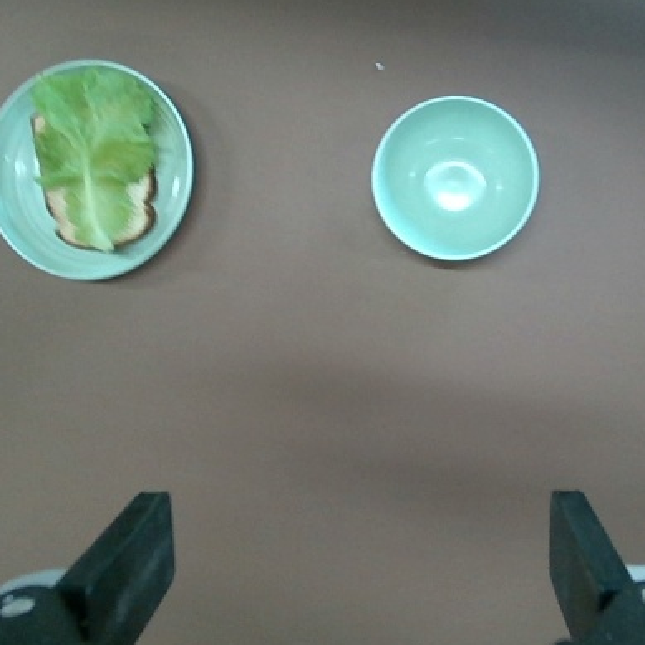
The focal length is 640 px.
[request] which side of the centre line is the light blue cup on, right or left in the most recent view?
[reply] right
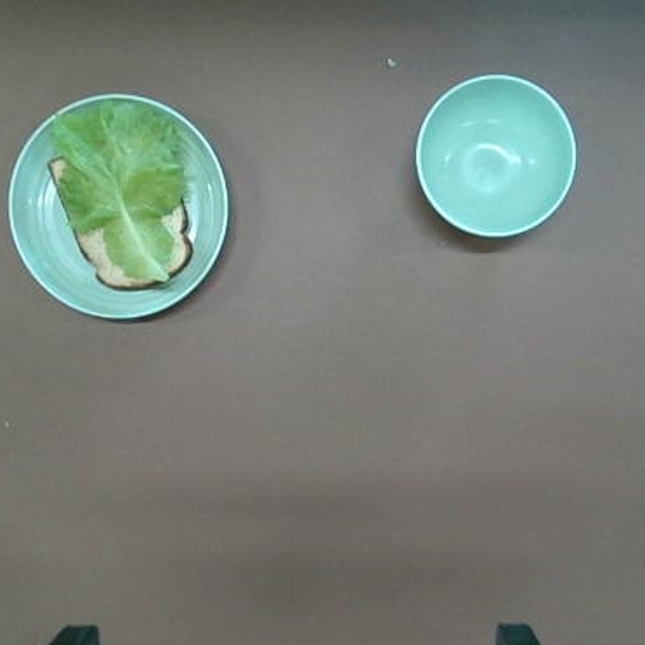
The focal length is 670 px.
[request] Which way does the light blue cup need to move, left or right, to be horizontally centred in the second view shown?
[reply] left
